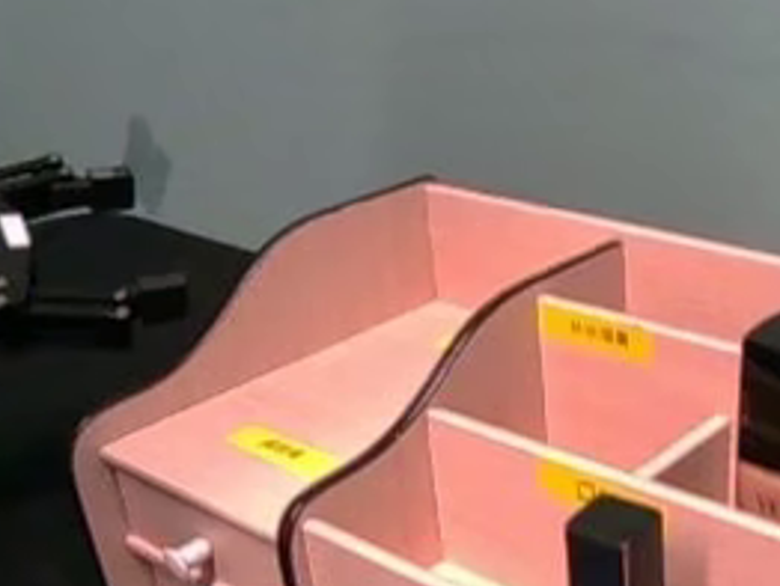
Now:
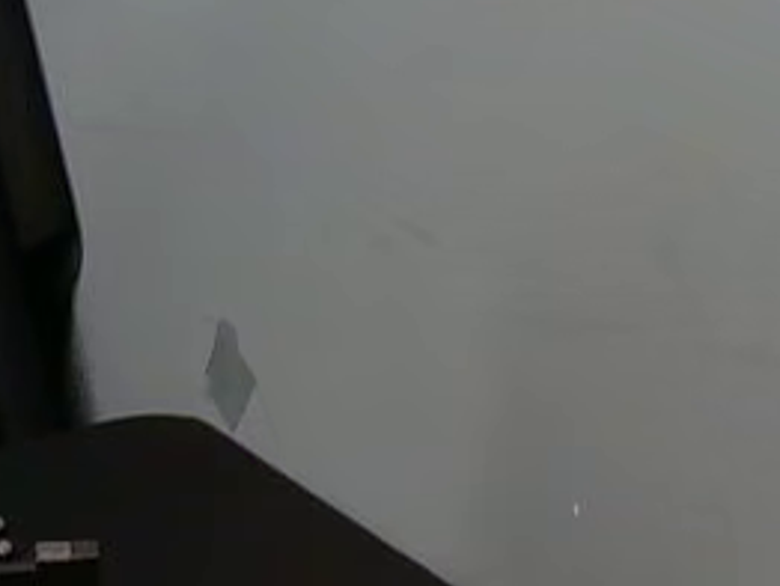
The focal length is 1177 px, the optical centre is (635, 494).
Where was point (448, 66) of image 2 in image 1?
out of view
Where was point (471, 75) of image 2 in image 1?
out of view
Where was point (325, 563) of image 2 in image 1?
hidden
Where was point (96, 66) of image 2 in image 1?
out of view
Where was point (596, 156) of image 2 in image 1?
out of view
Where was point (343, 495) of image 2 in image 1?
[264, 243]
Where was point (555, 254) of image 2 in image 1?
out of view
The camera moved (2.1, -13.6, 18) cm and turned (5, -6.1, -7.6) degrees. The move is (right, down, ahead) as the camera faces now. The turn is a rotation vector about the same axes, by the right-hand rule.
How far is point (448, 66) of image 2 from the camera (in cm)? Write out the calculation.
Same point in image 1: out of view, so can't triangulate
Depth by eye ≈ 52.4 cm
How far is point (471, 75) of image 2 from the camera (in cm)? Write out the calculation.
Same point in image 1: out of view, so can't triangulate
Depth by eye ≈ 51.4 cm
